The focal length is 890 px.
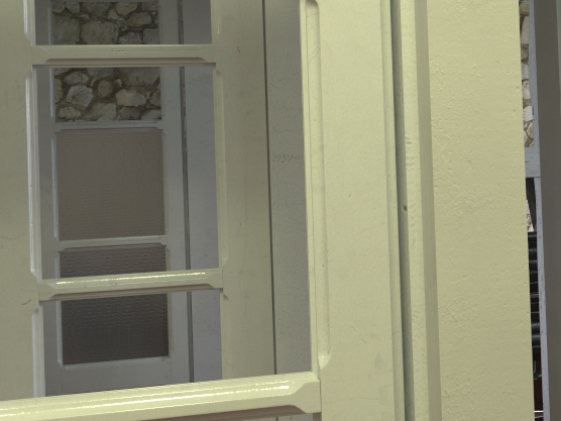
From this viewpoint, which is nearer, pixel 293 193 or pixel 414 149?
pixel 414 149

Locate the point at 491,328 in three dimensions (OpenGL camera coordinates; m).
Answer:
(0.21, -0.12, -0.91)

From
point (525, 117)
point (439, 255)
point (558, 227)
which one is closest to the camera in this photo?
point (439, 255)

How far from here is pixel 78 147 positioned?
319 cm

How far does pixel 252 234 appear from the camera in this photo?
1.77 meters

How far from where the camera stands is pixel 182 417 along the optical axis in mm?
904

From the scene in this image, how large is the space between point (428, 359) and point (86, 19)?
2.52 meters

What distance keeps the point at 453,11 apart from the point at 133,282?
1.03 metres

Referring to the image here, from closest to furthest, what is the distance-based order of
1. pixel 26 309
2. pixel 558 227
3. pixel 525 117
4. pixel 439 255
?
pixel 439 255 < pixel 26 309 < pixel 558 227 < pixel 525 117

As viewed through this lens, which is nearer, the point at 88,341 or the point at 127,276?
the point at 127,276

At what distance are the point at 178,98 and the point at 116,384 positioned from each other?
3.36 ft

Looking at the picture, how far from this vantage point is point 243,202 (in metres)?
1.76

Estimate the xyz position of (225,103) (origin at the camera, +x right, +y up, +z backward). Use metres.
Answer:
(-0.11, 0.21, -1.74)

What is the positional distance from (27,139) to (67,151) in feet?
4.99

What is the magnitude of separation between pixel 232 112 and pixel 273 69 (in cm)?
12

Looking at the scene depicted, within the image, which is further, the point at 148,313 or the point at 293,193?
the point at 148,313

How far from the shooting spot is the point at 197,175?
128 inches

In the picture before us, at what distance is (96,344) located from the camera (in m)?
3.25

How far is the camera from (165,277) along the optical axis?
1.75 meters

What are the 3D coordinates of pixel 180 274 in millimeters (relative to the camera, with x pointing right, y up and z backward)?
(-191, -120, -1758)

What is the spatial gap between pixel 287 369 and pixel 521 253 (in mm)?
946

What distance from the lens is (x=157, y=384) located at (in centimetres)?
327

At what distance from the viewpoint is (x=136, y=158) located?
3.22 meters
